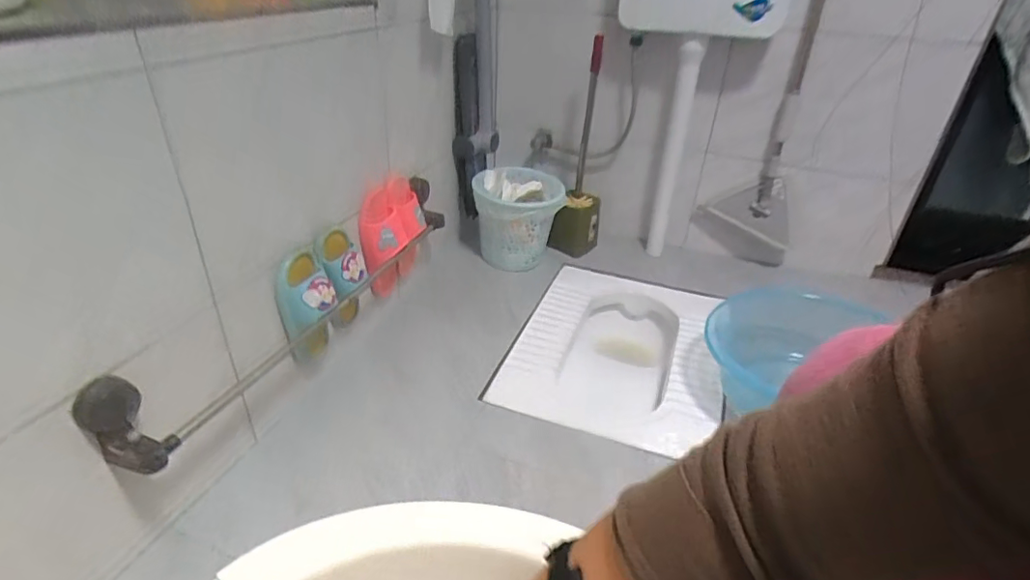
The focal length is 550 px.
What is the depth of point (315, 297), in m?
0.91
